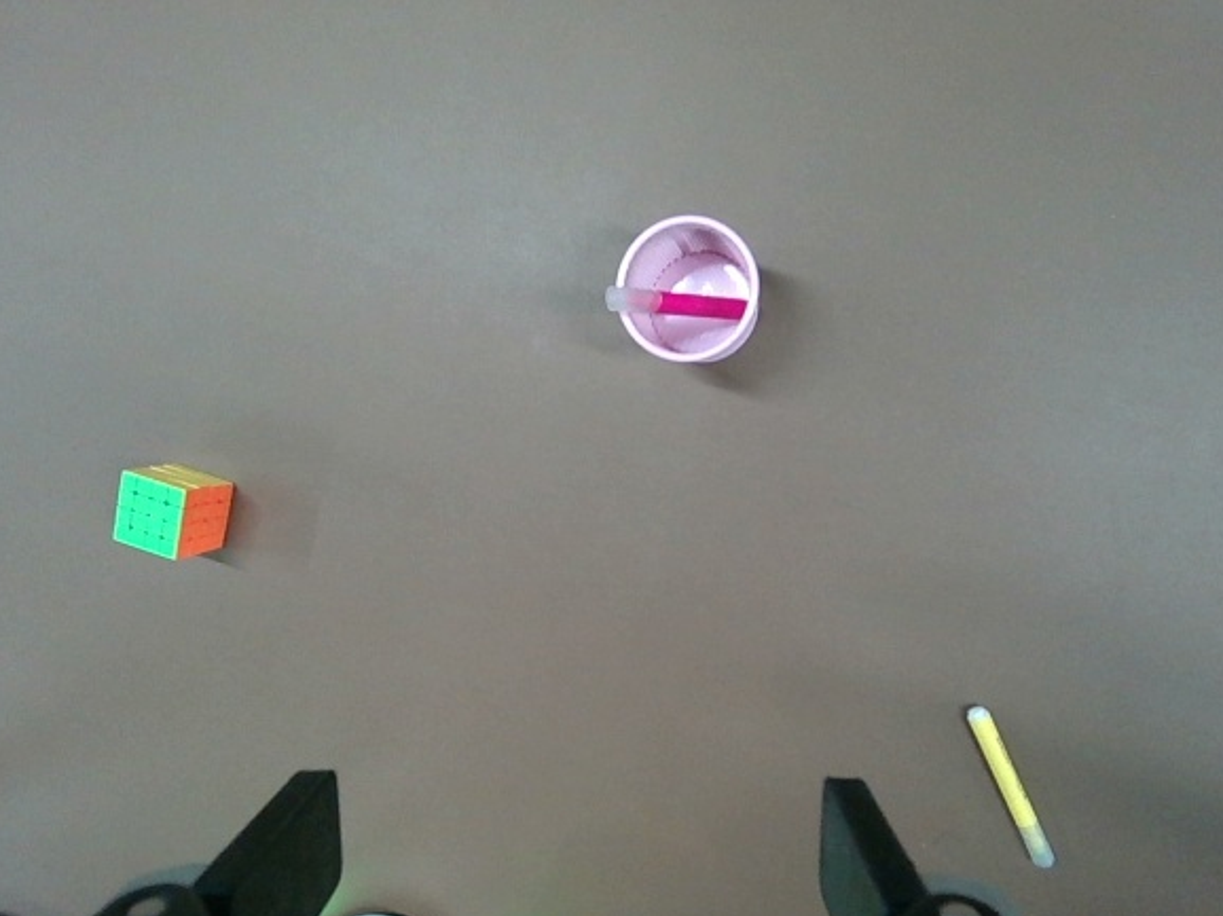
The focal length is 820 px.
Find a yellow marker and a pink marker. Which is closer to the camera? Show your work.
Yellow marker: pixel (980, 722), depth ≈ 60.5 cm
Pink marker: pixel (623, 299), depth ≈ 51.6 cm
Depths: 51.6 < 60.5
Answer: pink marker
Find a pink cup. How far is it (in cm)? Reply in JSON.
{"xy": [684, 252], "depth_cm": 59.6}
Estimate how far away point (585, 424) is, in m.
0.641
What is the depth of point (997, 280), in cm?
57.2
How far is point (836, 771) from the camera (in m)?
0.643
